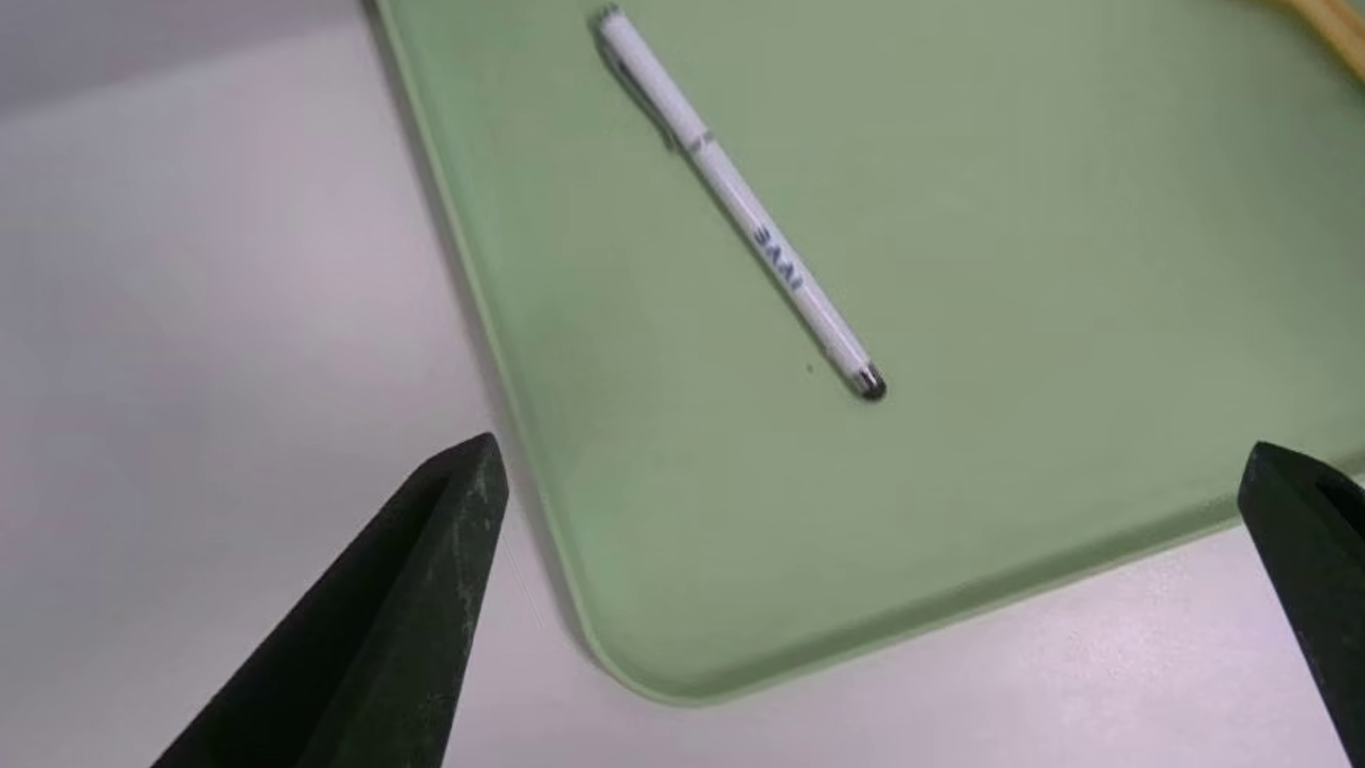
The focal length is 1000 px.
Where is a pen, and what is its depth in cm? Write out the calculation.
Position in the image: (736, 201)
Opposite edges: (599, 14), (880, 399)
Span in the image = sqrt((880 - 599)^2 + (399 - 14)^2) = 477 px
True span ≈ 14.0 cm
Distance from the camera = focal length * true span / span in the image = 1000 * 14.0 / 477 = 29.4 cm
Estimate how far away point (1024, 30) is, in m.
0.313
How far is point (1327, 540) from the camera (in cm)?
10.2
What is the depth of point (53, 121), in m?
0.280
